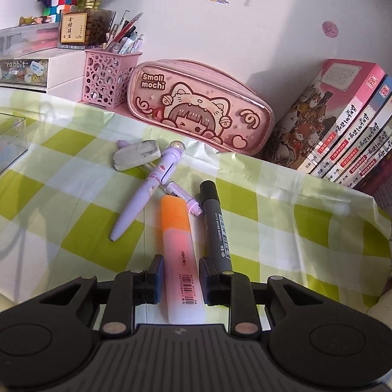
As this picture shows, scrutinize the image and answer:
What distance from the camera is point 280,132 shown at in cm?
34.6

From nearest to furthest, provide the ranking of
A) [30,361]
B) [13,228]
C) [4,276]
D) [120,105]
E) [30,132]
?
1. [30,361]
2. [4,276]
3. [13,228]
4. [30,132]
5. [120,105]

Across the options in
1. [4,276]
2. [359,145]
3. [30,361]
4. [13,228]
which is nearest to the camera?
[30,361]

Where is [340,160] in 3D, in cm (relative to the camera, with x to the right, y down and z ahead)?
(17.3, -4.4, 22.6)

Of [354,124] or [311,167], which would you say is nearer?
[354,124]

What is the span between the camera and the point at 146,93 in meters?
0.30

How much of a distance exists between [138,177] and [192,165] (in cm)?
7.6

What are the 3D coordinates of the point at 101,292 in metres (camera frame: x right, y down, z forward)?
(-0.037, 0.038, 0.077)

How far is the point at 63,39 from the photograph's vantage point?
0.26m

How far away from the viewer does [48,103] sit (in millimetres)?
246

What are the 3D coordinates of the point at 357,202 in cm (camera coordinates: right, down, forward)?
(20.6, 0.4, 23.3)

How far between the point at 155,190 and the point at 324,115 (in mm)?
220

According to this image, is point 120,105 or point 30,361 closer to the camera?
point 30,361

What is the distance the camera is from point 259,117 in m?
0.30

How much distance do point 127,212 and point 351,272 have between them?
0.871 ft

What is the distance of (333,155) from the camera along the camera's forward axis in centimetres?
22.7

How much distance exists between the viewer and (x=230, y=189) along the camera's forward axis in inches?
10.50

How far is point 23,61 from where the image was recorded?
0.21m

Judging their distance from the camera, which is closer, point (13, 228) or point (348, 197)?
point (13, 228)

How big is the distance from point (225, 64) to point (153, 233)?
0.31 metres

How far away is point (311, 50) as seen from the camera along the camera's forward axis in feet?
0.92

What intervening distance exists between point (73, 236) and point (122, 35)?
0.31 meters

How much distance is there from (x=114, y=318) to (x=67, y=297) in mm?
25
